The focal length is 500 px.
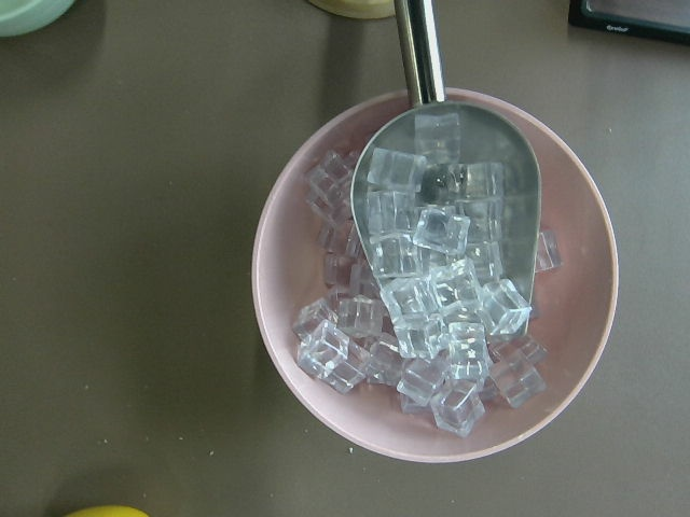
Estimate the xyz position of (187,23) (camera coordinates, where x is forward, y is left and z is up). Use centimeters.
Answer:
(35.6, 11.4, 16.7)

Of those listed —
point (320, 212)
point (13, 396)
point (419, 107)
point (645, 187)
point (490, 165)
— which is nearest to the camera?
point (419, 107)

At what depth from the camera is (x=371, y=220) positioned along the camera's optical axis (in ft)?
0.904

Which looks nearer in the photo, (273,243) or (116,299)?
(273,243)

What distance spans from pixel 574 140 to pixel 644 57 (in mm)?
86

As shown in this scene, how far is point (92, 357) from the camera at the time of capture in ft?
1.144

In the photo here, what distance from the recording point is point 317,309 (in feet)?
1.016

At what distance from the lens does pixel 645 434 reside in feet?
1.245

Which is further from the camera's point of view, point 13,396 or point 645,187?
point 645,187

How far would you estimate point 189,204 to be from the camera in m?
0.355

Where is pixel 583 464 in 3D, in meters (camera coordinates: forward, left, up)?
(0.376, -0.179, -0.157)

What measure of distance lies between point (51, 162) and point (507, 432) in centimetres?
34.5

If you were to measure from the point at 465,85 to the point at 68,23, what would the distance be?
287mm

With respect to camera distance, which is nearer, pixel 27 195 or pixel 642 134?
pixel 27 195

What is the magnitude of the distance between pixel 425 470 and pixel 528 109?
0.280 metres

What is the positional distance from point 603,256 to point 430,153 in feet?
0.374

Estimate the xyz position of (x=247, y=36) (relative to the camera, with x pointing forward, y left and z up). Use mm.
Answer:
(359, 71, 159)

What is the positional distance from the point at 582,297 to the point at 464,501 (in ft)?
0.592

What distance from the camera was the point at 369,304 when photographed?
30.5cm

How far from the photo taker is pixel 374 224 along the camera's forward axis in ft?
0.905

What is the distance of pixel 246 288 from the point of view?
358 millimetres

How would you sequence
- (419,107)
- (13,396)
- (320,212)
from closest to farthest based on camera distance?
1. (419,107)
2. (320,212)
3. (13,396)

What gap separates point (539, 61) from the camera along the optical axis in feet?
1.232
